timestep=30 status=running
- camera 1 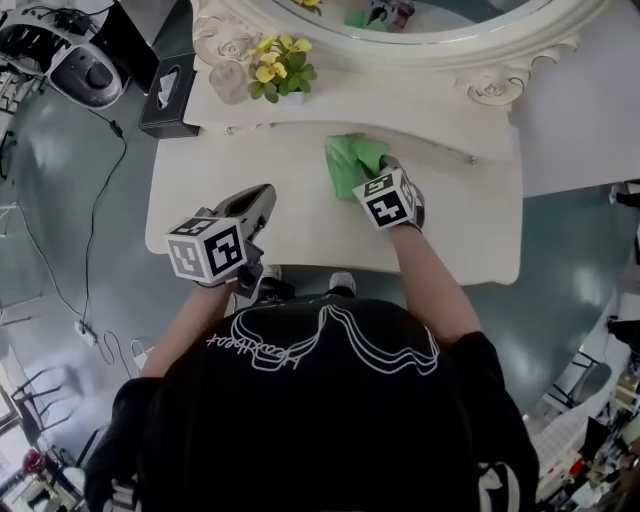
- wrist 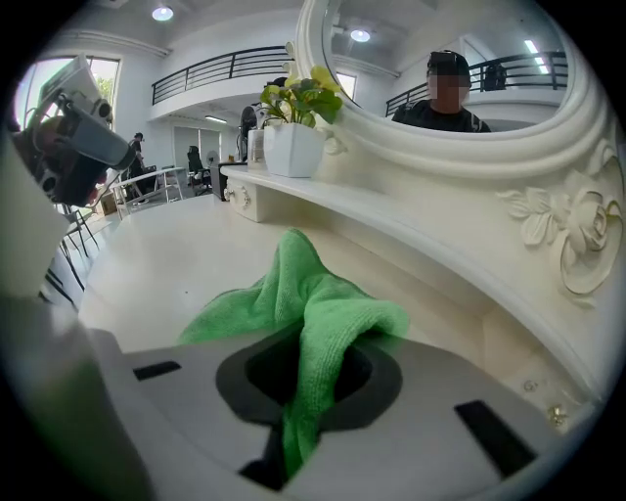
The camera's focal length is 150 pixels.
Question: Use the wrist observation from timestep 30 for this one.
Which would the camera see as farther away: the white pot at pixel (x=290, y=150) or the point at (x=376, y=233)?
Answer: the point at (x=376, y=233)

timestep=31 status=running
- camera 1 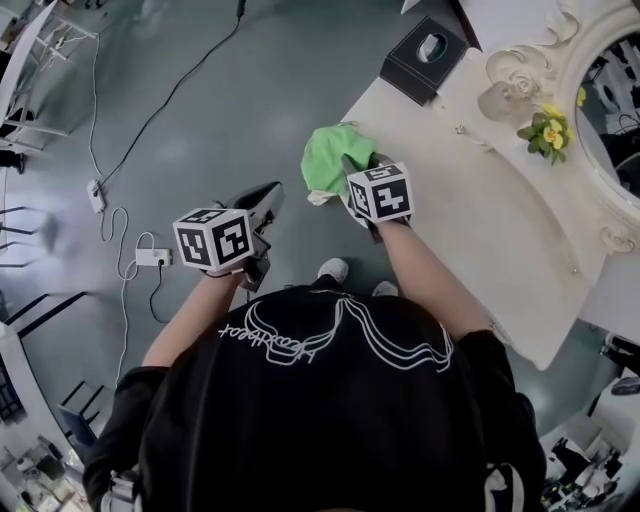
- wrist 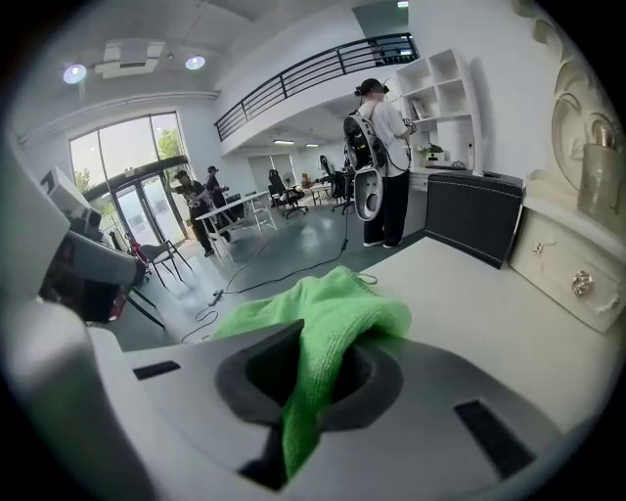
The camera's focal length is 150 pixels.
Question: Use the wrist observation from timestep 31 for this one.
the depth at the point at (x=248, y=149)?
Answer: 4266 mm

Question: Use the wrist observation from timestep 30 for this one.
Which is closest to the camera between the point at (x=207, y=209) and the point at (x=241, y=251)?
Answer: the point at (x=241, y=251)

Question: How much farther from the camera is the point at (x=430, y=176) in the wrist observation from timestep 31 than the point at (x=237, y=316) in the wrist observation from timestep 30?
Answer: 52 mm

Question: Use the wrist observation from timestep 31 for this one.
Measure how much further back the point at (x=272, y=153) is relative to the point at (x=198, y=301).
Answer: 3171 mm

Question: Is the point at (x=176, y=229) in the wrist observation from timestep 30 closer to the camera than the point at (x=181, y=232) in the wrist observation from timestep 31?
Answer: yes

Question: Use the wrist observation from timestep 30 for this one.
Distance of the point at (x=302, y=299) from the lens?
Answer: 112 mm

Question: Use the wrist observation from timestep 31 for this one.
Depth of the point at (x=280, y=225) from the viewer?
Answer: 3006 mm

